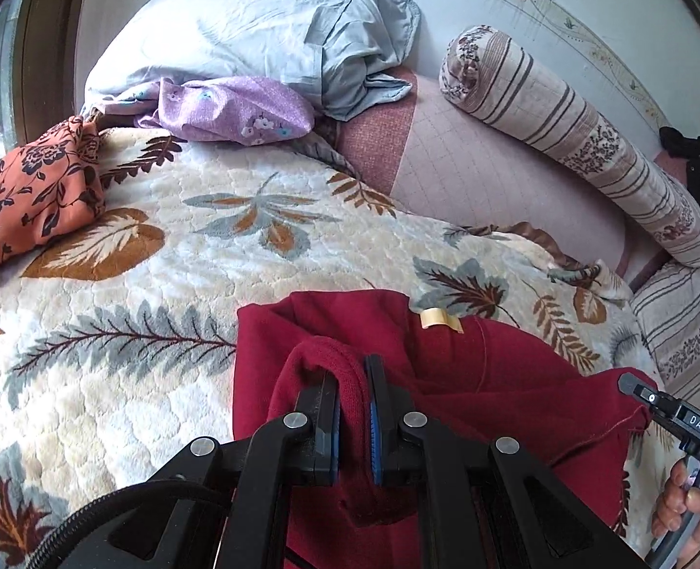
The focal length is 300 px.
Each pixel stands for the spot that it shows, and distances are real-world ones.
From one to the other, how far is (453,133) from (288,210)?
0.298m

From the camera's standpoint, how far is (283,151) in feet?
1.289

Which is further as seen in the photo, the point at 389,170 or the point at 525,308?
the point at 389,170

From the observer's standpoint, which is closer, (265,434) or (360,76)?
(265,434)

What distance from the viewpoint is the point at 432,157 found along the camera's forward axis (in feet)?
1.423

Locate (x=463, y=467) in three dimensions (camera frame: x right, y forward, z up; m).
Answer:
(0.027, 0.057, -0.043)

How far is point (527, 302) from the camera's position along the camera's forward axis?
0.378 metres

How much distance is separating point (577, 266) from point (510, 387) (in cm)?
37.6

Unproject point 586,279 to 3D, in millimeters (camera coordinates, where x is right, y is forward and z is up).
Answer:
(472, 463, 13)

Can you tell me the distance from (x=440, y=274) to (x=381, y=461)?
0.315 m

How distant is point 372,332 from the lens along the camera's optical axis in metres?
0.226

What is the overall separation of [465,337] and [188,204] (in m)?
0.333

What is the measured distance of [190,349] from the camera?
0.644 ft

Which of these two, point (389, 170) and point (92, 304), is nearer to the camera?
point (92, 304)

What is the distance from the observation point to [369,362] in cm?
10.3

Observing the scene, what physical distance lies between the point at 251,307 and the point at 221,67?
0.392 m

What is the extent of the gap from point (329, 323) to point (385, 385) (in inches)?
5.18

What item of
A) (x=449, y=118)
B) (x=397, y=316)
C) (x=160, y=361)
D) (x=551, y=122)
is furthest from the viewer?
(x=449, y=118)

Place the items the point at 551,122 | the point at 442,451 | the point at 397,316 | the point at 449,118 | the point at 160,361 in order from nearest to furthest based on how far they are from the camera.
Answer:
the point at 442,451, the point at 160,361, the point at 397,316, the point at 551,122, the point at 449,118

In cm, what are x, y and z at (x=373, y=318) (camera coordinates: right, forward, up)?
(1.9, 23.2, -2.7)

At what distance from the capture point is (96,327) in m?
0.173

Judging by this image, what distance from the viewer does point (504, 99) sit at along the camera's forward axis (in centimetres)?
34.1

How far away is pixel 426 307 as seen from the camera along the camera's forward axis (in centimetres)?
30.7
